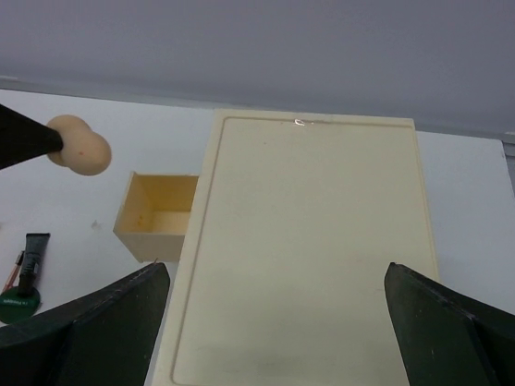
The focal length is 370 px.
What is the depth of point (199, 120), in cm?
63.1
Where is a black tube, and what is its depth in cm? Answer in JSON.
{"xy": [32, 254], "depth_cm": 49.0}
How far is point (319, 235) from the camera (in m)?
0.245
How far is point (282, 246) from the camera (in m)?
0.242
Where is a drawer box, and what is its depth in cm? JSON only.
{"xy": [155, 244], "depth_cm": 36.2}
